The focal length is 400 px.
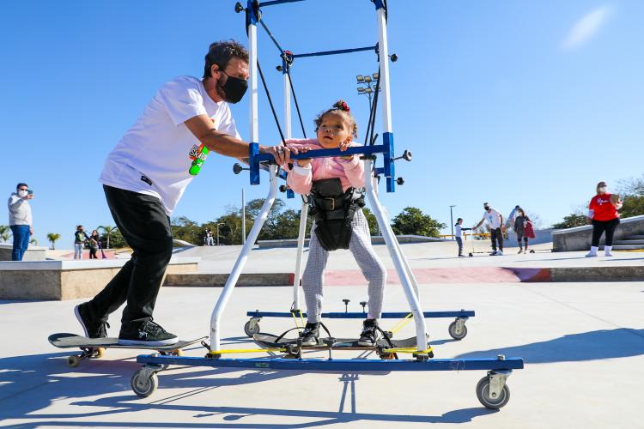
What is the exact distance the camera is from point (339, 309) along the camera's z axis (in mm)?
4398

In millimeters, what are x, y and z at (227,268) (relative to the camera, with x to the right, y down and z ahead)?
(-2443, 1404, 10312)

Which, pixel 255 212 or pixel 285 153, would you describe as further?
pixel 255 212

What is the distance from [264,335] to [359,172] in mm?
1216

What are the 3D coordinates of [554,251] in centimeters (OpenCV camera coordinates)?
(920, 148, 1587)

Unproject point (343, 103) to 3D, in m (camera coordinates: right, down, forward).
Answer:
(0.14, -0.74, 2.65)

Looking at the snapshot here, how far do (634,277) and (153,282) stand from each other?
678cm

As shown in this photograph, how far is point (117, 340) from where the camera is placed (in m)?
2.42

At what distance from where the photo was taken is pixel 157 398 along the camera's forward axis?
1.89m

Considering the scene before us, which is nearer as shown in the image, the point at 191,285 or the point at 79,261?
the point at 79,261

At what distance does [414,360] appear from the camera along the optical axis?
1.63 metres

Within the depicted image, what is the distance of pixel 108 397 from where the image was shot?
1907mm

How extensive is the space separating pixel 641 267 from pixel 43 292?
870 centimetres

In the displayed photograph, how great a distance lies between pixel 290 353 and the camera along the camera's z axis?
2.12 meters

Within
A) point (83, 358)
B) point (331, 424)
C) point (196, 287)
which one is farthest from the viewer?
point (196, 287)

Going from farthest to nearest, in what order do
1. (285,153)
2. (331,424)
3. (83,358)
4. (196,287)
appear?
(196,287) → (83,358) → (285,153) → (331,424)

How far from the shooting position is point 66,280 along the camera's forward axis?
5.58 m

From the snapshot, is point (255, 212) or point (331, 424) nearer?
point (331, 424)

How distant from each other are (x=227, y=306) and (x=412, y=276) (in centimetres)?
302

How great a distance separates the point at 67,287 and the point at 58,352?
10.6 ft

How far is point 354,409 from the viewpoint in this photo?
168cm

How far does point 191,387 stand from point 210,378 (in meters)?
0.15

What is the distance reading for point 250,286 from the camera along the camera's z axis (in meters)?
6.90
